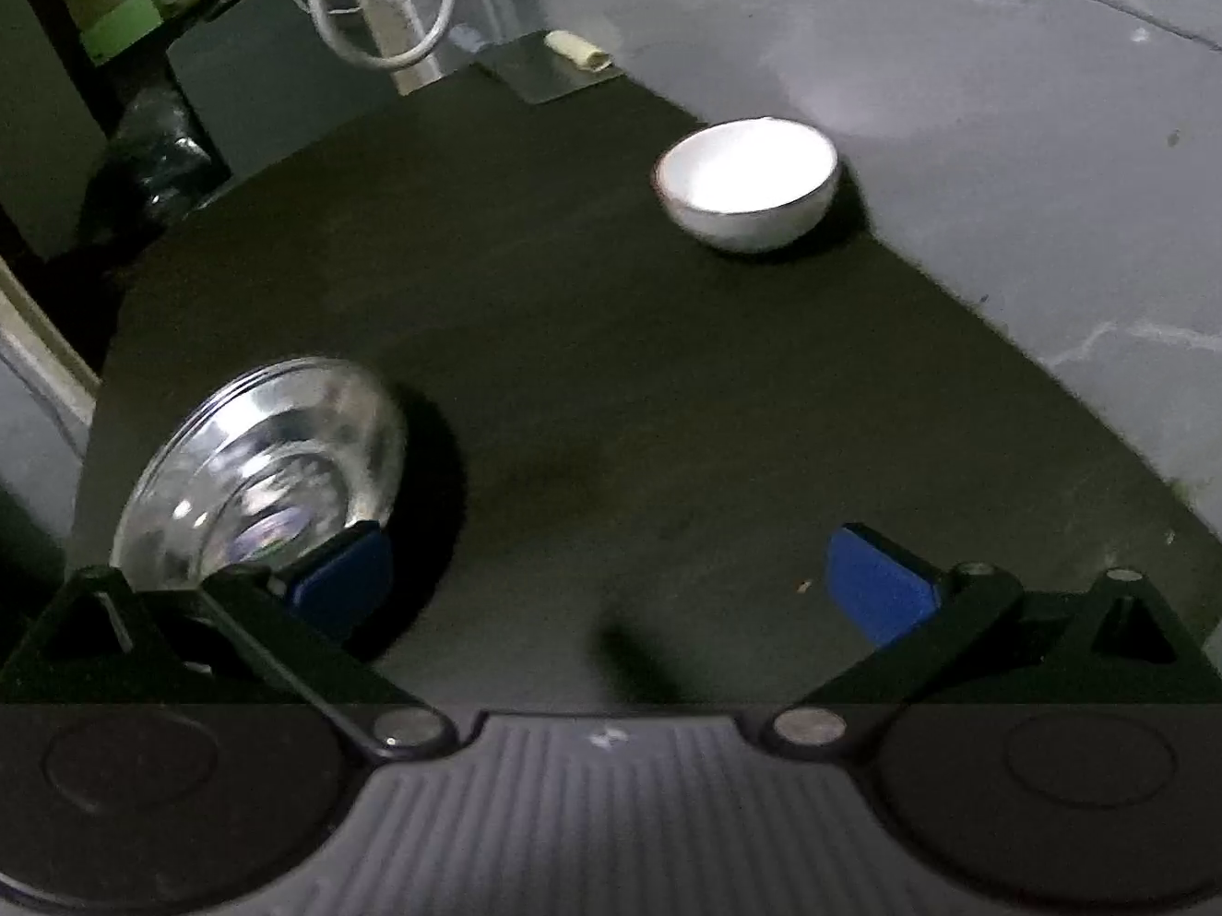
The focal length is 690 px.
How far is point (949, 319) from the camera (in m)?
0.261
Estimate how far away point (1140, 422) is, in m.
0.195
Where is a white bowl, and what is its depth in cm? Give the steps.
Position in the image: (747, 182)
Edges: (661, 203), (842, 171)
Span in pixels = √((842 - 661)² + (203 - 171)²) = 184 px
Real span ≈ 8.4 cm
Distance = focal length × real span / span in pixels = 690 × 8.4 / 184 = 31.5 cm
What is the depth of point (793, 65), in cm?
30.7
